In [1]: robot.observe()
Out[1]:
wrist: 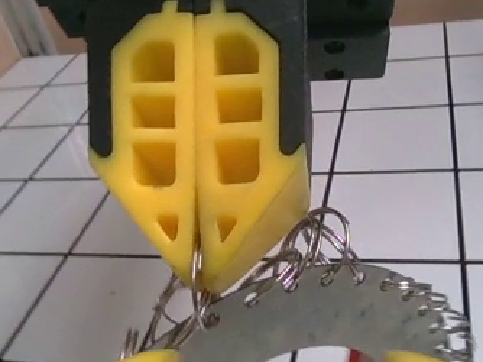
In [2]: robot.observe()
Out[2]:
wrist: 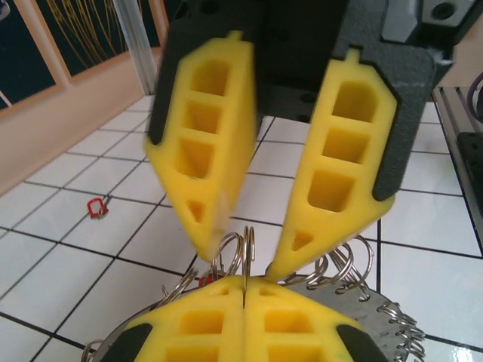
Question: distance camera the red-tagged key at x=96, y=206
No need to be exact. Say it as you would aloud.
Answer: forty-five centimetres

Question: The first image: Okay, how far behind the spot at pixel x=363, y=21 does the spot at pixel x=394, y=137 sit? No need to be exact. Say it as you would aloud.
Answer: thirty-three centimetres

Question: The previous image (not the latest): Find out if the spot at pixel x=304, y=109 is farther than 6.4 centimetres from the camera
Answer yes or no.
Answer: yes

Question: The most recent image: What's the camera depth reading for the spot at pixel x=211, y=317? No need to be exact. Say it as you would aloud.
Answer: seven centimetres

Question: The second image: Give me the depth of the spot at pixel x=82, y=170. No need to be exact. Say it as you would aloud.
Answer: fifty-five centimetres

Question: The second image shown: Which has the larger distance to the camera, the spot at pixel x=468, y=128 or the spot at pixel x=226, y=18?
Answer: the spot at pixel x=468, y=128

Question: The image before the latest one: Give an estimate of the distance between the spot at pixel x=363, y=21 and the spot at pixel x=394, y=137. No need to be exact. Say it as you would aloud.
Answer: thirty-four centimetres

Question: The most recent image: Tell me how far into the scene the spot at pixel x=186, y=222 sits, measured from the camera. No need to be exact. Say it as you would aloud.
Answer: eight centimetres

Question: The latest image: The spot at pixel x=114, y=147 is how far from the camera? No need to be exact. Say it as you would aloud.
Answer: sixty centimetres

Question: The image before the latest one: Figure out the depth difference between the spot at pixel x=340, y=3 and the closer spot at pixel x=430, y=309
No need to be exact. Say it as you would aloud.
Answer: four centimetres

